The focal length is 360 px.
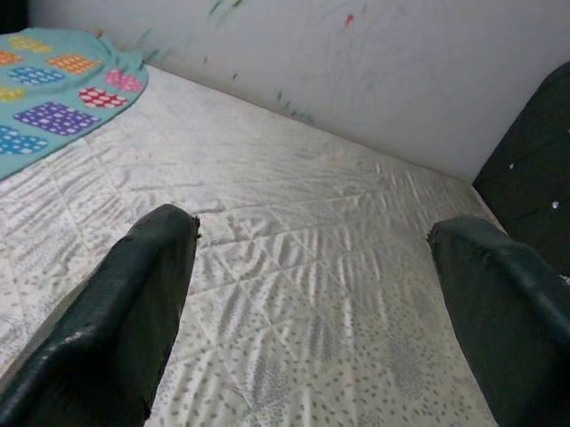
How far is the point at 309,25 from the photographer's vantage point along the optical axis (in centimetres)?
125.1

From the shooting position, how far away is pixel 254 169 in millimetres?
954

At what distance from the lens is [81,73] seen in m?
1.053

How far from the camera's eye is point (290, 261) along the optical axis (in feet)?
2.284

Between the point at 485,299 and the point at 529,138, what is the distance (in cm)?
138.0

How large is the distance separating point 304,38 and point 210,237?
916 mm

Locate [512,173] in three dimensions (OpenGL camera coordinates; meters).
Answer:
(0.772, 0.129, -1.216)

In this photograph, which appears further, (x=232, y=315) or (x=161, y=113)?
(x=161, y=113)

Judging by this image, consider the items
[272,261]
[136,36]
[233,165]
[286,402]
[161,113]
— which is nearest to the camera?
[286,402]

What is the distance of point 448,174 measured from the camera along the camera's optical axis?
1423 millimetres

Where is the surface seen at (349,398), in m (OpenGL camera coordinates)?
(0.090, -0.261, -0.501)

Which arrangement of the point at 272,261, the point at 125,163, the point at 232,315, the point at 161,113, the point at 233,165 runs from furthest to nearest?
the point at 161,113
the point at 233,165
the point at 125,163
the point at 272,261
the point at 232,315

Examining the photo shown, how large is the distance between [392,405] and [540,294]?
1.756ft

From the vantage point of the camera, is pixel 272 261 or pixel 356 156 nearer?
pixel 272 261

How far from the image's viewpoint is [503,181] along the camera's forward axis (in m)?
1.246

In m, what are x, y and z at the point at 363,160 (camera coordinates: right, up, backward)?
(0.277, 0.177, -1.268)

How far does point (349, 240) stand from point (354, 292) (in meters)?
0.166

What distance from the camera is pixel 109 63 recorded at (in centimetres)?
117.3

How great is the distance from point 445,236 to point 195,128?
3.359 ft

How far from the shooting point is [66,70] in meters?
1.037

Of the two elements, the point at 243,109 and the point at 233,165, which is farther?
the point at 243,109

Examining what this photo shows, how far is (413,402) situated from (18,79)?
1132 millimetres

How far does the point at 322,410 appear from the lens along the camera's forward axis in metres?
0.474
